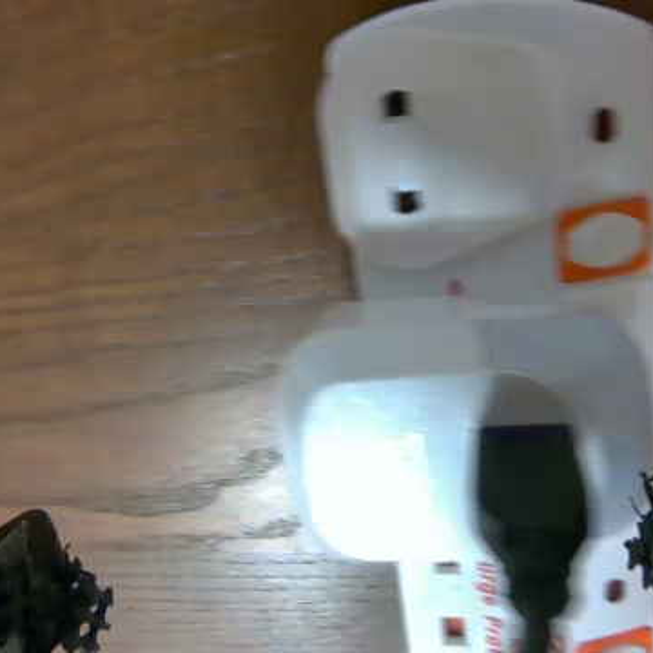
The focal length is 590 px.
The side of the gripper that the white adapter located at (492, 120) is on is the right.
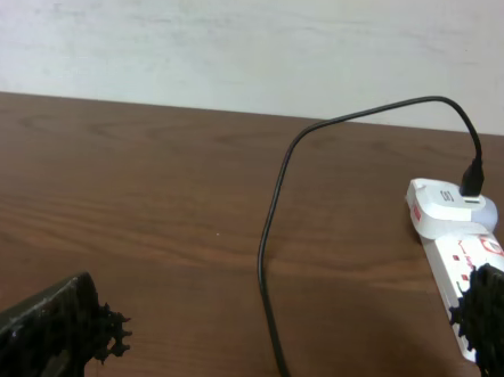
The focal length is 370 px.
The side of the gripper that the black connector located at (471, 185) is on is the right.
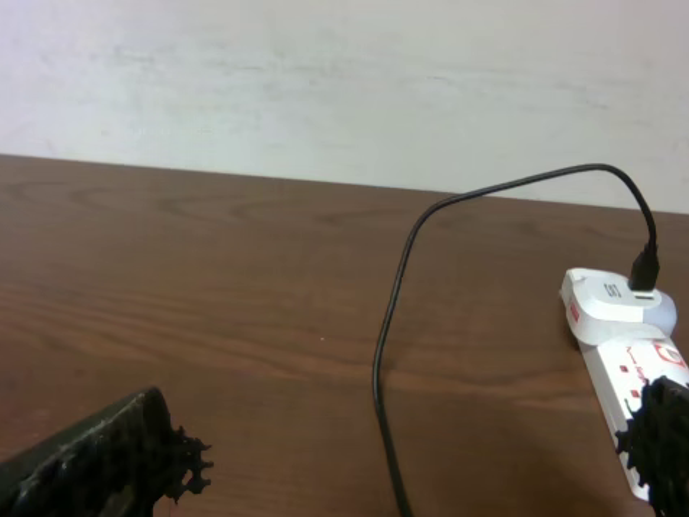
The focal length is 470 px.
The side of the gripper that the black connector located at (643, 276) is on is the right.
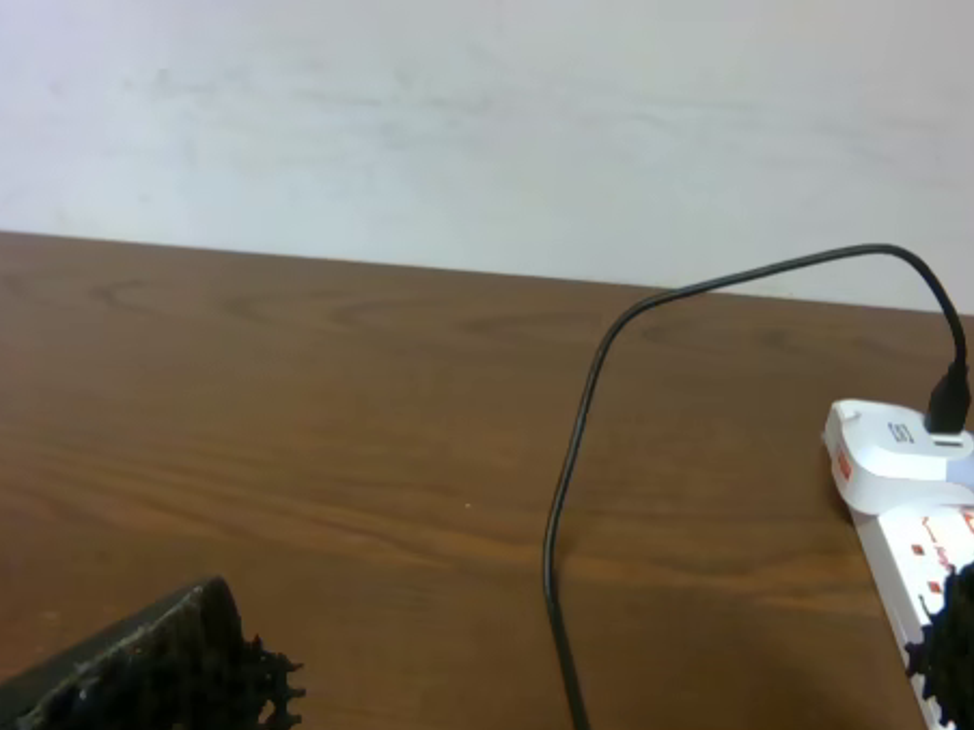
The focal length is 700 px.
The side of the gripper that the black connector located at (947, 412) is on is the right.
